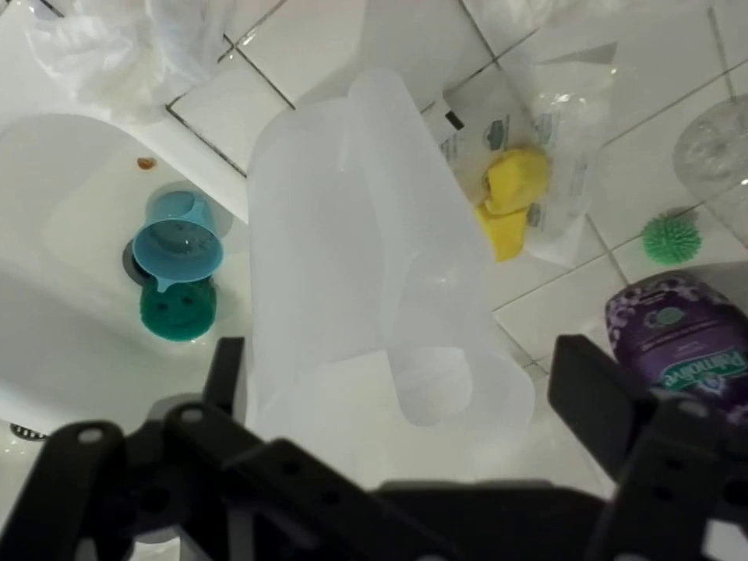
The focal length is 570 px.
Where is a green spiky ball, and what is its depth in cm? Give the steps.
Pixel: (672, 236)
Edge pixels: (672, 215), (672, 265)
Size in pixels = 265 - 215 = 50 px
True size ≈ 4.0 cm
Depth = focal length * true size / size in pixels = 570 * 4.0 / 50 = 45.6 cm
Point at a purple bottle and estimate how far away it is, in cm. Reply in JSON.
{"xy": [689, 344], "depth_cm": 46.7}
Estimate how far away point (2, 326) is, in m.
0.665
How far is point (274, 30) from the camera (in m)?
0.326
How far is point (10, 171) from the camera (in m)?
0.608
